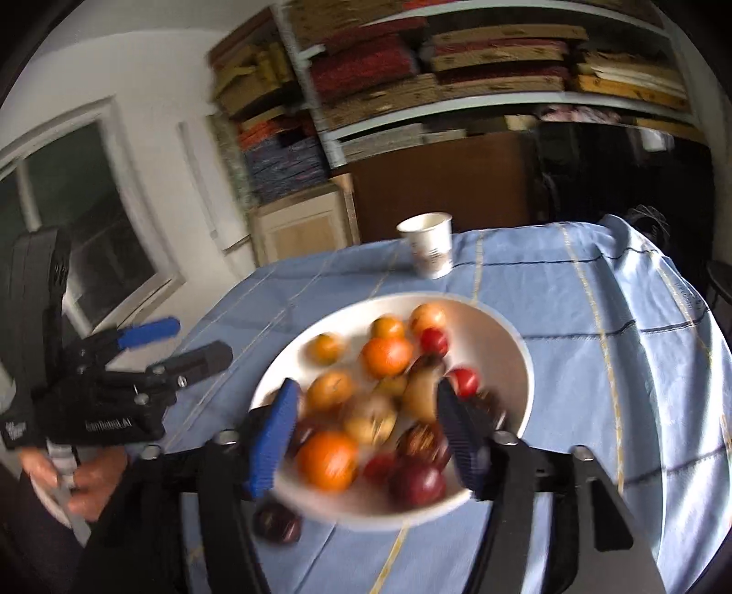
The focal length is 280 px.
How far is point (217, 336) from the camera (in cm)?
46.0
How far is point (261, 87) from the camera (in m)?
1.07
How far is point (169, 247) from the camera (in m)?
1.12
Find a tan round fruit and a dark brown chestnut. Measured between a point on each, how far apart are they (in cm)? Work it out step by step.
Tan round fruit: pixel (331, 388), depth ≈ 22.9 cm
Dark brown chestnut: pixel (278, 524), depth ≈ 15.4 cm
Gap across the image ≈ 9.7 cm
Depth gap = 22.9 - 15.4 = 7.5 cm
Total distance = sqrt(gap across the image^2 + depth gap^2) = sqrt(9.7^2 + 7.5^2) = 12.3 cm
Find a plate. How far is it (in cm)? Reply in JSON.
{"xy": [484, 343], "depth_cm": 25.0}
